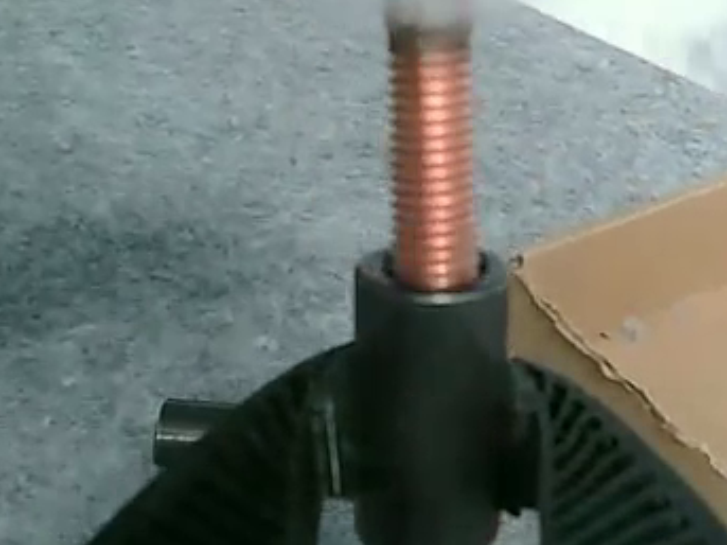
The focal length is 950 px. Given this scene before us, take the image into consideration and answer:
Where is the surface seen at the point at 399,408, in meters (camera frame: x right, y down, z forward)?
(0.004, 0.016, 0.113)

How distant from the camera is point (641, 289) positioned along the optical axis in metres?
0.330

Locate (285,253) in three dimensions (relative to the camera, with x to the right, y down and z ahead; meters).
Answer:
(-0.027, -0.007, 0.345)

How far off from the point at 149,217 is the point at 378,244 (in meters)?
0.081

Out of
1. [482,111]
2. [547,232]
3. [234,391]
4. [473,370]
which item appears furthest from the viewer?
[482,111]

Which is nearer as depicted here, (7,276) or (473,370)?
(473,370)

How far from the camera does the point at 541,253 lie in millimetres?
280

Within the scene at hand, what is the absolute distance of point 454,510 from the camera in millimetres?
117

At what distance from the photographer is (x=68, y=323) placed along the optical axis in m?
0.305

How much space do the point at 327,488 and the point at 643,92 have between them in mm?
422

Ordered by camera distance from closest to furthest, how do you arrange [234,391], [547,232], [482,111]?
1. [234,391]
2. [547,232]
3. [482,111]

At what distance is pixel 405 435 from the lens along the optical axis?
114 millimetres

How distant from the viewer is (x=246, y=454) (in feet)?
0.347

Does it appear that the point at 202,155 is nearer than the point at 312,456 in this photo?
No

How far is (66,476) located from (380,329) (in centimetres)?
17.5

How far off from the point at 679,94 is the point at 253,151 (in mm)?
244

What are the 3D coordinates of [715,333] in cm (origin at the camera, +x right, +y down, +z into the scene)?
(12.8, 2.3, 34.0)

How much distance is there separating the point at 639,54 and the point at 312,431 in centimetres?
47.7

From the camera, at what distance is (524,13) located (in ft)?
1.813

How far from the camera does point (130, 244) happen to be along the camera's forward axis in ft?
1.105

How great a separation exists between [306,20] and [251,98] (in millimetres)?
93

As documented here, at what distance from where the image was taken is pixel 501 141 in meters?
0.430

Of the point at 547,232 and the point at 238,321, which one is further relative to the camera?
the point at 547,232
